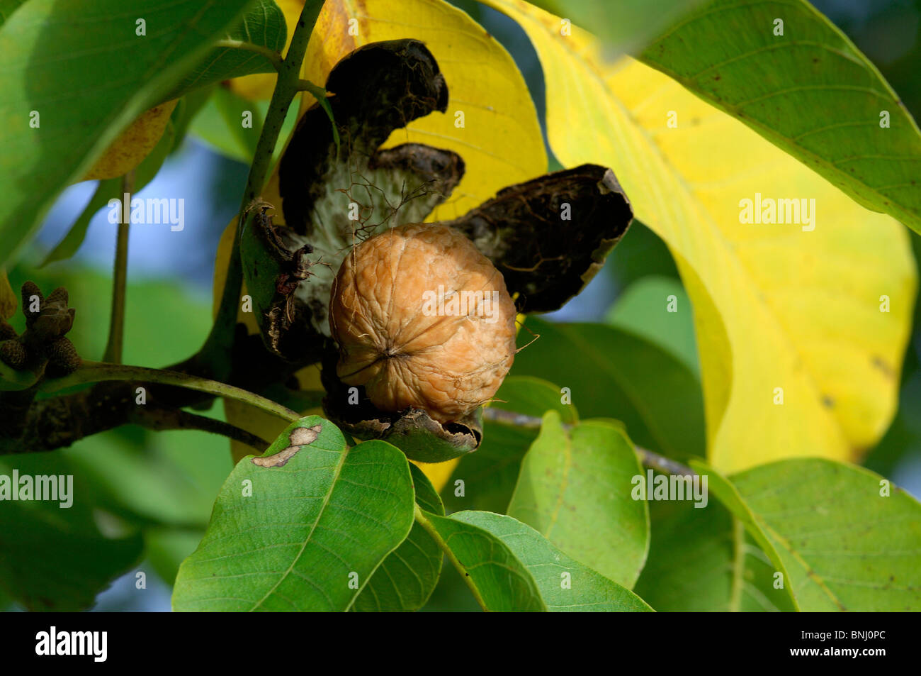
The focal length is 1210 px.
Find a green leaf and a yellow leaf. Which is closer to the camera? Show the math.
Green leaf: at (300, 525), depth ≈ 20.8 cm
Yellow leaf: at (132, 143), depth ≈ 23.8 cm
Comparison: 20.8 < 23.8
Closer to the camera: green leaf
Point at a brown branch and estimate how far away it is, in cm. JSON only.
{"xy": [194, 423], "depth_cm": 23.3}
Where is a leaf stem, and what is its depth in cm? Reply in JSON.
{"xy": [164, 378], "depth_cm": 22.0}
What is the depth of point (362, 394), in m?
0.231
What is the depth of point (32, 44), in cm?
19.2
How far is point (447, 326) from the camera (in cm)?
22.9
